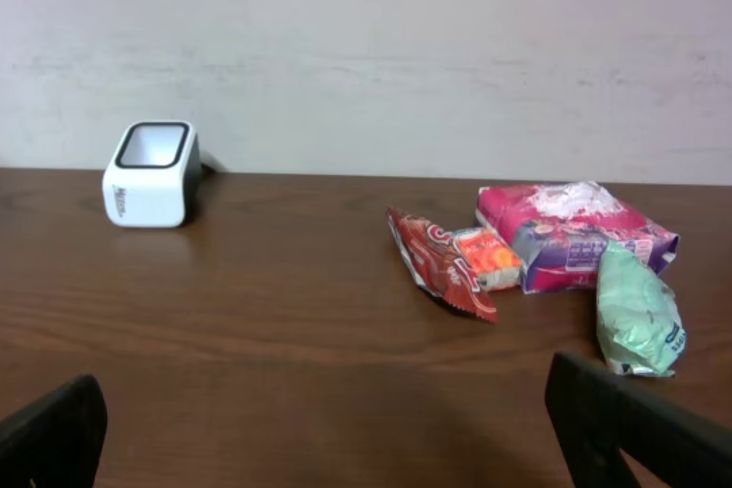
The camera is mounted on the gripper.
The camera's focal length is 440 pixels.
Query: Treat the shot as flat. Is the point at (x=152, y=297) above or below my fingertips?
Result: above
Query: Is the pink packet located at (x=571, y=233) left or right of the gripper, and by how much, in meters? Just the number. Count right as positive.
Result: +0.218
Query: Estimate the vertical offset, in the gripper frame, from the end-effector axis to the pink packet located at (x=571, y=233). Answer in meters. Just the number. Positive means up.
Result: -0.076
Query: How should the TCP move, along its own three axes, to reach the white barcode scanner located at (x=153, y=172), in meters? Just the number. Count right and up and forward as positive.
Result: -0.167, -0.053, +0.372
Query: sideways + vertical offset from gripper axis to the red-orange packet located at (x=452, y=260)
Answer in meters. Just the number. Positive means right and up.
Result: +0.115, -0.095
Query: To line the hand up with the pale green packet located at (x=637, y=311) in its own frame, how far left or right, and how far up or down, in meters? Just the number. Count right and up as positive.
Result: +0.221, -0.095
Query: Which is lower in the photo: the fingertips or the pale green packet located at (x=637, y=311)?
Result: the fingertips
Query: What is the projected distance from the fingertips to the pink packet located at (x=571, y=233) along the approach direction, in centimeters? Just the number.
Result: 27.0
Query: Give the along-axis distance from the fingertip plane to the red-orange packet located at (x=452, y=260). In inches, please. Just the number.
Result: 10.1
